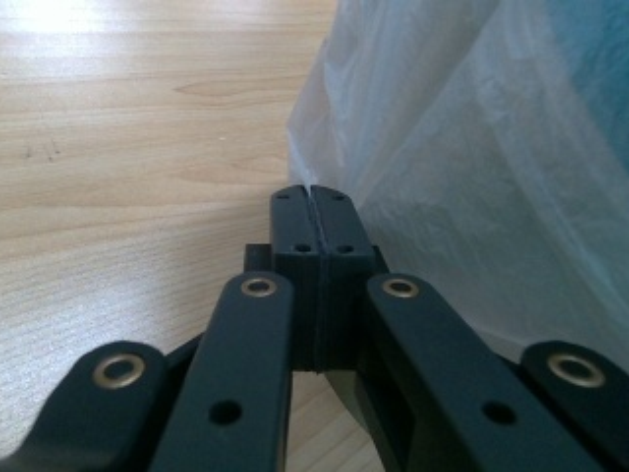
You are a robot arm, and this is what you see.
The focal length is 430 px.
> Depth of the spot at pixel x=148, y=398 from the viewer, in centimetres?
approximately 5 centimetres
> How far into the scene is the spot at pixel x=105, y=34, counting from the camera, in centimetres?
approximately 22 centimetres
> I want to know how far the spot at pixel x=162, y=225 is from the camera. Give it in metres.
approximately 0.18 metres
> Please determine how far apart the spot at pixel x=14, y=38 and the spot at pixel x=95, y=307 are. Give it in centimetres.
approximately 15 centimetres
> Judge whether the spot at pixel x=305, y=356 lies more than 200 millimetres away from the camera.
no
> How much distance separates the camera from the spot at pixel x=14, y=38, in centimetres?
approximately 20 centimetres
